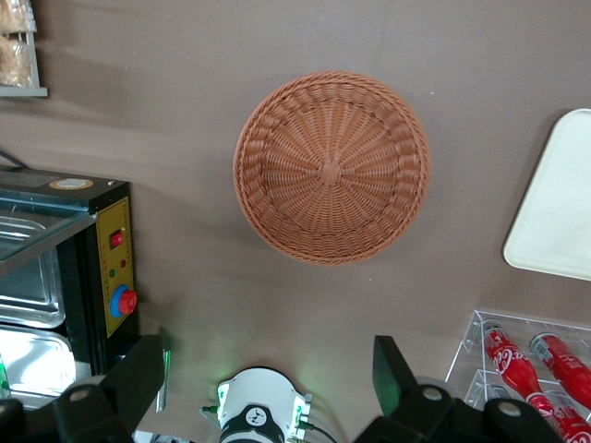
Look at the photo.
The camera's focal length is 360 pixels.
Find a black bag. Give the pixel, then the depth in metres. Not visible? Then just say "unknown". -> unknown
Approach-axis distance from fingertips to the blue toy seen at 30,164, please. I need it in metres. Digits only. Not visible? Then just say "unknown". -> unknown
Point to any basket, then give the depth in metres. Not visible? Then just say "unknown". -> 333,168, 0.569 meters
